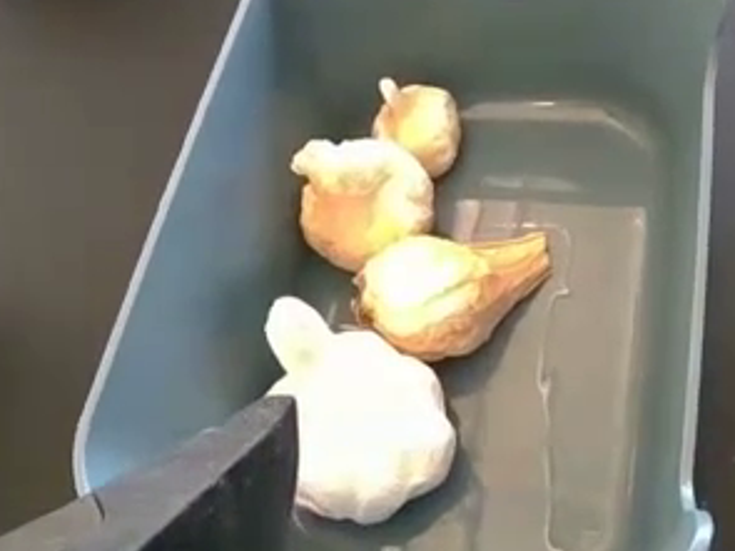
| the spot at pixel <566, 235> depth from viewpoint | 27.3 centimetres |
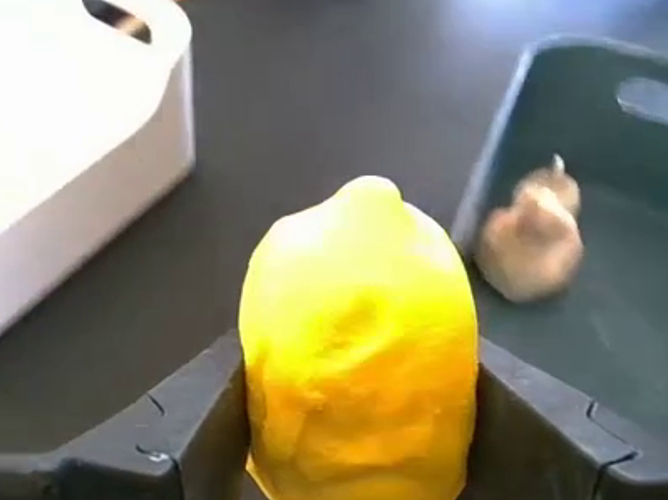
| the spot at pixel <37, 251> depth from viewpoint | 23.4 centimetres |
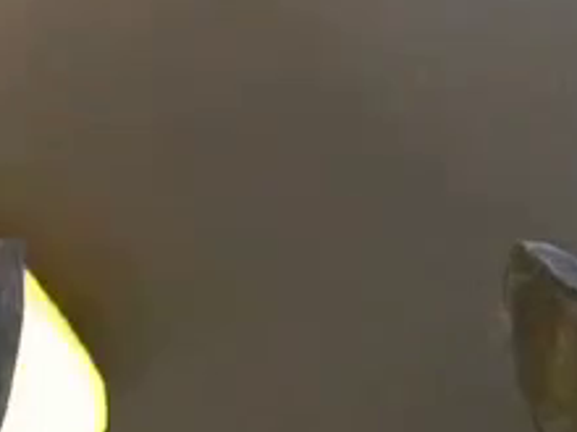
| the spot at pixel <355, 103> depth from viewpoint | 22.0 centimetres |
